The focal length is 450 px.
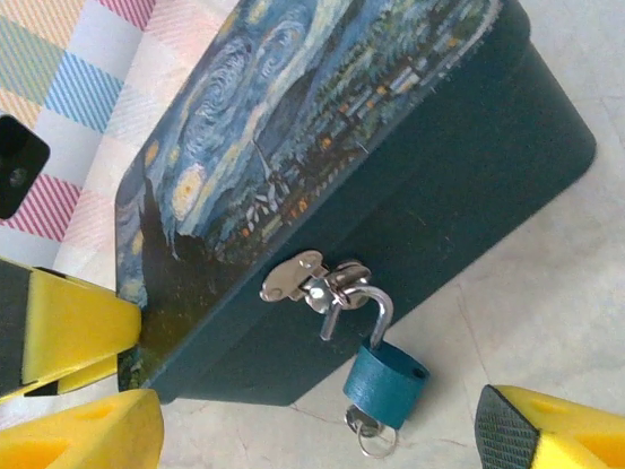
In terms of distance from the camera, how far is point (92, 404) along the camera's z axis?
0.273 feet

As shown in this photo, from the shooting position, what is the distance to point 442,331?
0.517 feet

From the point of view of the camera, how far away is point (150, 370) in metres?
0.146

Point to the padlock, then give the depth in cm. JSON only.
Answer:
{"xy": [385, 381], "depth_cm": 14.2}

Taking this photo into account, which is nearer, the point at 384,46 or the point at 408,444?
the point at 384,46

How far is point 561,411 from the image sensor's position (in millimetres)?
76

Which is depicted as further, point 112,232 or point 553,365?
point 112,232

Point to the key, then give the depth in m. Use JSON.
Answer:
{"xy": [365, 432], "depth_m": 0.163}

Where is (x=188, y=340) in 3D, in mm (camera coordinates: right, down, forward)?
(-38, 33, 136)

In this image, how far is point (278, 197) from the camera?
12.5 cm

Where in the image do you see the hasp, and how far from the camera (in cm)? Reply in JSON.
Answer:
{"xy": [296, 281], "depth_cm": 12.7}

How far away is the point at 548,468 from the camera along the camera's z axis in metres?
0.066

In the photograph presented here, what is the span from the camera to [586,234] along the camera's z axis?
5.26 inches

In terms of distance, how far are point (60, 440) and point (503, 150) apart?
0.118 meters

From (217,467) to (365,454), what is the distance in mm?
97

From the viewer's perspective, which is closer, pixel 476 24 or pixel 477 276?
pixel 476 24

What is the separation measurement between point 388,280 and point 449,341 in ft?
0.107

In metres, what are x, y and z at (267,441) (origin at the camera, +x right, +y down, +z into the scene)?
(-0.021, 0.096, 0.203)

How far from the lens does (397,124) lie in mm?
99

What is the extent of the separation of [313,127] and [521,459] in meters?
0.091
